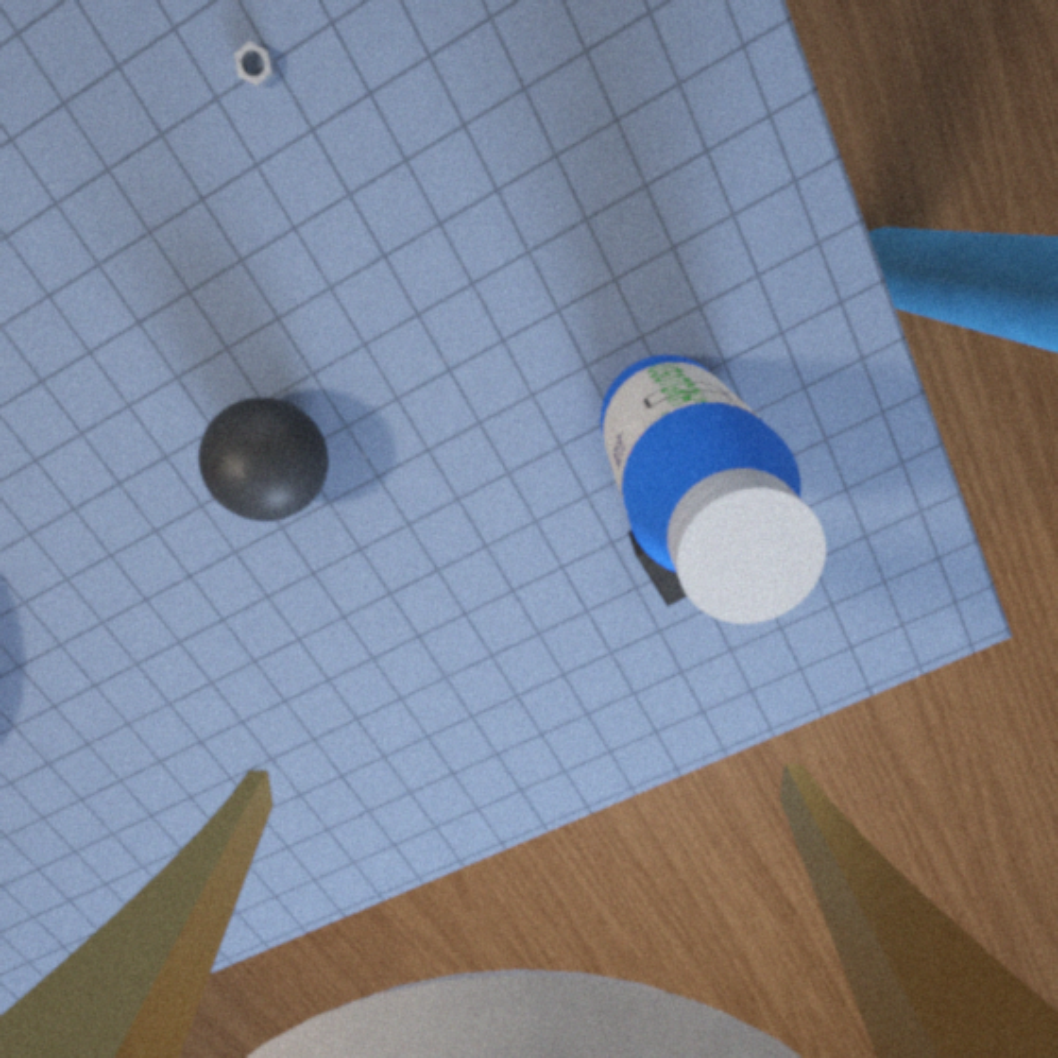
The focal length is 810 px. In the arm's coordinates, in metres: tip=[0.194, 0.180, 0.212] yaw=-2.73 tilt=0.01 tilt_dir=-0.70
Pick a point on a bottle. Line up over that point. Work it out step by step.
Bottle: at (711, 490)
Spot straight below the gripper: (528, 501)
Gap right in the image: about 0.039 m
Gap up in the image: about 0.043 m
Image right, in the arm's axes = (cos(yaw), sin(yaw)) = (cos(-2.73), sin(-2.73)) = (-0.916, -0.400)
Image up, in the arm's axes = (-sin(yaw), cos(yaw)) = (0.400, -0.916)
Move = gap right * image right + gap up * image up = 0.039 * (-0.916, -0.400) + 0.043 * (0.400, -0.916) = (-0.019, -0.055) m
Goal = tip + move = (0.194, 0.180) + (-0.019, -0.055) = (0.175, 0.125) m
Length of the move = sqrt((-0.019)^2 + (-0.055)^2) = 0.058 m
Lined up already (within 0.02 m)? 0.058 >= 0.02, so no
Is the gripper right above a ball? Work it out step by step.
Ball: at (263, 460)
Spot straight below the gripper: (528, 501)
Gap right in the image: about -0.078 m
Gap up in the image: about 0.028 m
Image right, in the arm's axes = (cos(yaw), sin(yaw)) = (cos(-2.73), sin(-2.73)) = (-0.916, -0.400)
Image up, in the arm's axes = (-sin(yaw), cos(yaw)) = (0.400, -0.916)
Move = gap right * image right + gap up * image up = -0.078 * (-0.916, -0.400) + 0.028 * (0.400, -0.916) = (0.083, 0.006) m
Goal = tip + move = (0.194, 0.180) + (0.083, 0.006) = (0.277, 0.186) m
Length of the move = sqrt(0.083^2 + 0.006^2) = 0.083 m
Lined up (within 0.02 m)? 0.083 >= 0.02, so no
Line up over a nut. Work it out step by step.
Nut: at (246, 55)
Spot straight below the gripper: (528, 501)
Gap right in the image: about -0.079 m
Gap up in the image: about 0.138 m
Image right, in the arm's axes = (cos(yaw), sin(yaw)) = (cos(-2.73), sin(-2.73)) = (-0.916, -0.400)
Image up, in the arm's axes = (-sin(yaw), cos(yaw)) = (0.400, -0.916)
Move = gap right * image right + gap up * image up = -0.079 * (-0.916, -0.400) + 0.138 * (0.400, -0.916) = (0.128, -0.095) m
Goal = tip + move = (0.194, 0.180) + (0.128, -0.095) = (0.322, 0.085) m
Length of the move = sqrt(0.128^2 + (-0.095)^2) = 0.159 m
Lined up already (within 0.02 m)? 0.159 >= 0.02, so no
